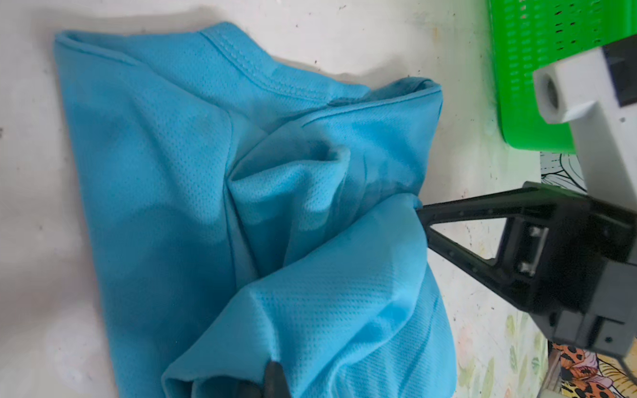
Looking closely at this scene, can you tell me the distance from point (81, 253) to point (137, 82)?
0.058 m

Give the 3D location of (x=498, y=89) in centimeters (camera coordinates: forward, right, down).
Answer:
(38.7, 18.9, -11.0)

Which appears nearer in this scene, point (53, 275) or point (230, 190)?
point (53, 275)

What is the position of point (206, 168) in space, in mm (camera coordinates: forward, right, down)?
(114, -42, -11)

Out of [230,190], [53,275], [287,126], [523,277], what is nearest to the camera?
[53,275]

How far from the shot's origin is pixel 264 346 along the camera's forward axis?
0.299ft

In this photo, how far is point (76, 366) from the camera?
0.317ft

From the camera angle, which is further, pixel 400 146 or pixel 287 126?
pixel 400 146

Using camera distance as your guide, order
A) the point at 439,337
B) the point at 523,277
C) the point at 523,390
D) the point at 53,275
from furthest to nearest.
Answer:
the point at 523,390, the point at 523,277, the point at 439,337, the point at 53,275

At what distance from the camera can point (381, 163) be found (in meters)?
0.208

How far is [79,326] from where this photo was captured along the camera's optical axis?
0.318 feet

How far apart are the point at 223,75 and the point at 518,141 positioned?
372mm

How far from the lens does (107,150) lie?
0.318 ft

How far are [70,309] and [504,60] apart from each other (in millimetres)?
423

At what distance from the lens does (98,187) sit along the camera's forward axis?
0.096 m

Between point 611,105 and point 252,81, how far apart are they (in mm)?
182

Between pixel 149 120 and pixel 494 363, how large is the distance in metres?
0.447

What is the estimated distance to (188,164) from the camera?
11.0cm

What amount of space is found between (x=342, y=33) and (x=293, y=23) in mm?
40

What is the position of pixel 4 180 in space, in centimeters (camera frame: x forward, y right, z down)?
(8.1, -9.4, -0.5)

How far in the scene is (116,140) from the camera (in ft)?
0.322

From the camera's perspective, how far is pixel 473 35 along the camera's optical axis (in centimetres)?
34.6

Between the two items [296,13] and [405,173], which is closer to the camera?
[296,13]
